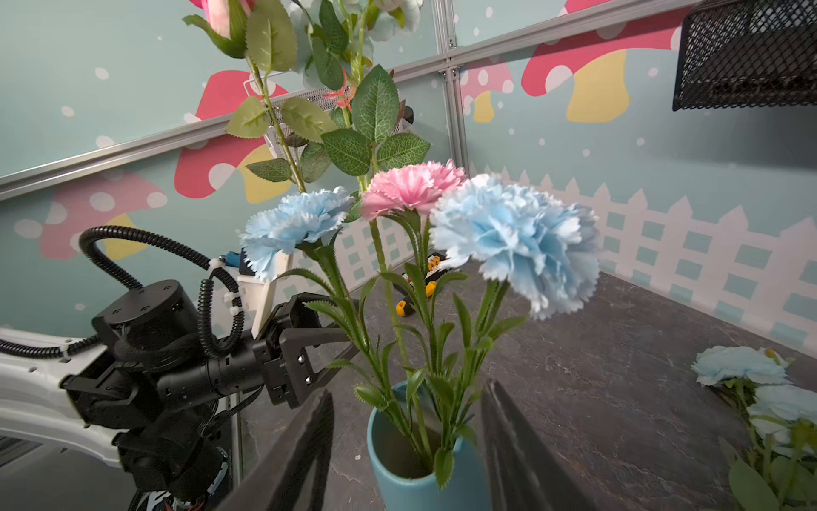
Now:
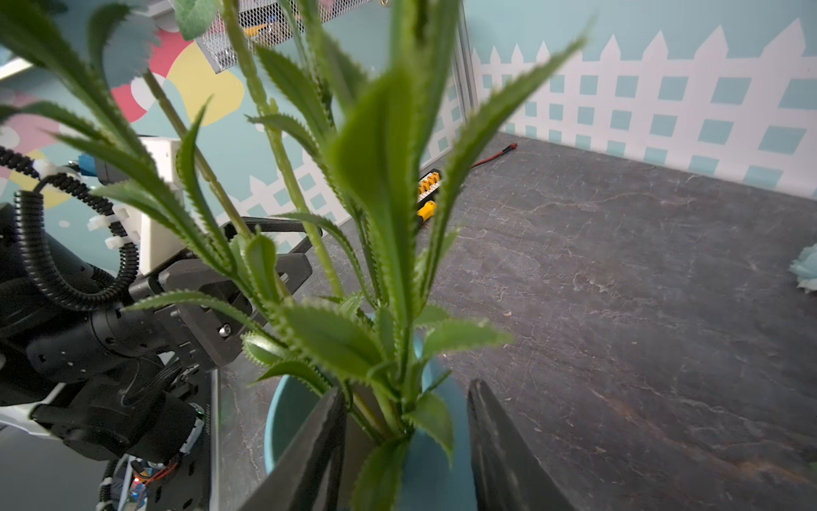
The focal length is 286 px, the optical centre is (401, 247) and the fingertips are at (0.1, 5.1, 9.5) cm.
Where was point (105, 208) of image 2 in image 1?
[234, 288]
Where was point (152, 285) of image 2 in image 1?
[270, 348]
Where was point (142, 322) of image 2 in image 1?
[243, 369]
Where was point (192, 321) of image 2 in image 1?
[292, 371]
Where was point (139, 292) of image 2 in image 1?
[258, 348]
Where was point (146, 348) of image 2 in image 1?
[238, 388]
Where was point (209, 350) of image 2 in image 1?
[298, 392]
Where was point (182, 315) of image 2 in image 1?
[287, 366]
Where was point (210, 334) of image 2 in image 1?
[301, 381]
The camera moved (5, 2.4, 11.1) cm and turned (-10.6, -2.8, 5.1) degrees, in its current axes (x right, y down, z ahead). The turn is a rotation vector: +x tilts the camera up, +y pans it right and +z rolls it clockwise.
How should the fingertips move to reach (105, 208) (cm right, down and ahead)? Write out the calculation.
Match in image 1: (234, 288)
Lens distortion: small
Corrected for the turn = (234, 288) rotated by (10.6, 2.8, -5.1) degrees = (256, 248)
Shift in x = 256 - 105 = 151 px
Pixels from centre = 256 - 401 = -145 px
Depth = (focal length × move right - pixels from centre × move ahead) / shift = (286 × 5 - (-145) × 11.1) / 151 = (1430 - (-1609.5)) / 151 = 3039.5 / 151 = 20.1 cm
Right of the camera ≈ -20.9 cm
Down from the camera ≈ -2.5 cm
From the fingertips = (right, down, depth) - fingertips = (-20.9, -2.5, 20.1) - (0.1, 5.1, 9.5) = (-21.0, -7.6, 10.6) cm
Between the fingers? no
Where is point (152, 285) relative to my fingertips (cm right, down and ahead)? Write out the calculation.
Match in image 1: (270, 348)
Lens distortion: small
Corrected for the turn = (270, 348) rotated by (10.6, 2.8, -5.1) degrees = (299, 300)
Shift in x = 299 - 152 = 147 px
Pixels from centre = 299 - 401 = -102 px
Depth = (focal length × move right - pixels from centre × move ahead) / shift = (286 × 5 - (-102) × 11.1) / 147 = (1430 - (-1132.2)) / 147 = 2562.2 / 147 = 17.4 cm
Right of the camera = (x - centre x) × depth / focal length = (152 - 401) × 17.4 / 286 = -15.1 cm
Down from the camera = (y - centre y) × depth / focal length = (285 - 247) × 17.4 / 286 = 2.3 cm
From the fingertips = (right, down, depth) - fingertips = (-15.1, 2.3, 17.4) - (0.1, 5.1, 9.5) = (-15.2, -2.8, 7.9) cm
Between the fingers? no
